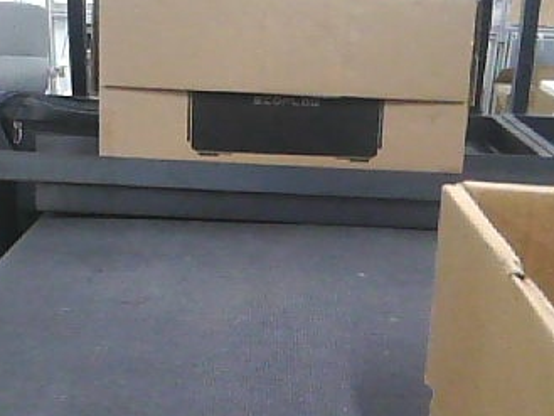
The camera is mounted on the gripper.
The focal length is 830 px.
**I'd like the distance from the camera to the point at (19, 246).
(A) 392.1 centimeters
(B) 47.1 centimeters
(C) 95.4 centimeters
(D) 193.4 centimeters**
(C) 95.4 centimeters

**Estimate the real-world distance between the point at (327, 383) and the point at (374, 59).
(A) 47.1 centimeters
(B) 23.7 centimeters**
(A) 47.1 centimeters

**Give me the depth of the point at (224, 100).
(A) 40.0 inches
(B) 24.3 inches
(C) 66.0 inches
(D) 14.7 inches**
(A) 40.0 inches

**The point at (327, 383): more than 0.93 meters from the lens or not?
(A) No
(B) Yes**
(A) No

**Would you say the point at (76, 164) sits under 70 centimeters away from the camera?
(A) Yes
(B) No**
(B) No

